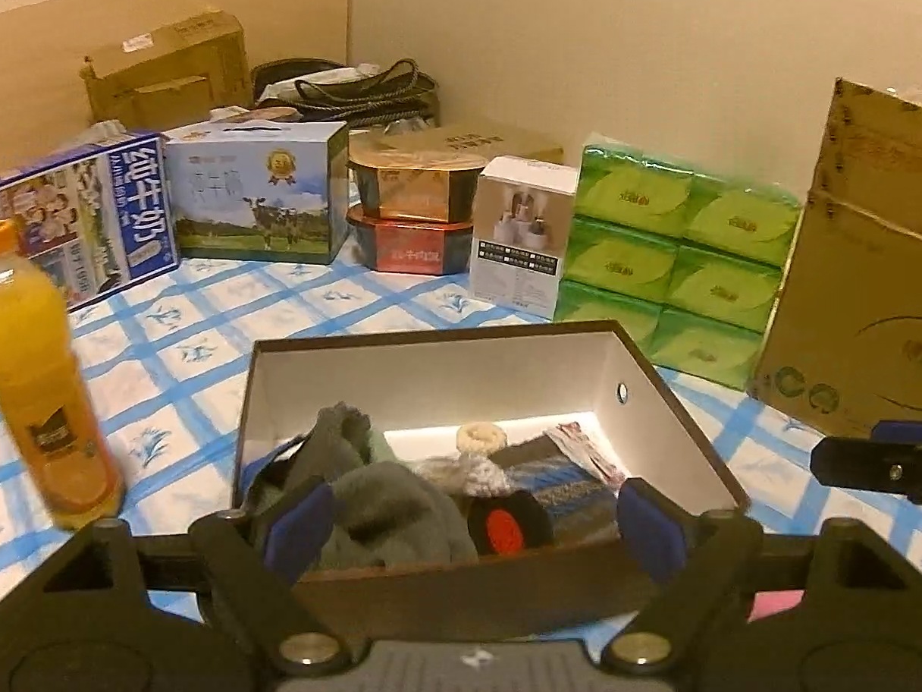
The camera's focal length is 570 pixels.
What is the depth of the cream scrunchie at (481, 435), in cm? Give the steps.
Actual size ~ 4.9 cm
Edge pixels: (456, 439), (506, 439)
Apparent size = 506 - 456 = 50 px
Distance = focal length * actual size / apparent size = 570 * 4.9 / 50 = 55.9 cm
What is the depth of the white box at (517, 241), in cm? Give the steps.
Actual size ~ 19.3 cm
Edge pixels: (509, 300), (530, 161)
Apparent size = sqrt((530 - 509)**2 + (300 - 161)**2) = 141 px
Distance = focal length * actual size / apparent size = 570 * 19.3 / 141 = 78.0 cm
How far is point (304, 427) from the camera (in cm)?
52.5
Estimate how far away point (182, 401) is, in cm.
56.3
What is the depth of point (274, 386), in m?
0.49
